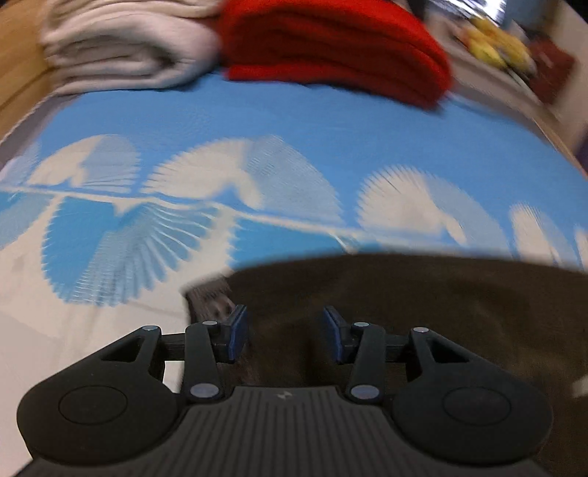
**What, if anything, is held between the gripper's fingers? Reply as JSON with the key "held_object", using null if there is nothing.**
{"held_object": null}

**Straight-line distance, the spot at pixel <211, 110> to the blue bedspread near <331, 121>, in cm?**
23.9 centimeters.

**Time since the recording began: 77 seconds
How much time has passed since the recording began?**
77 seconds

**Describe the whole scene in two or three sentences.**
A black two-fingered gripper is seen from above a bed covered with a blue and white patterned cloth. A dark brown cloth lies across the lower part of the view. Thick folded textiles, one red and one off-white, sit near the top of the photo.

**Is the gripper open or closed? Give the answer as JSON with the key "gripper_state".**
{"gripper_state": "open"}

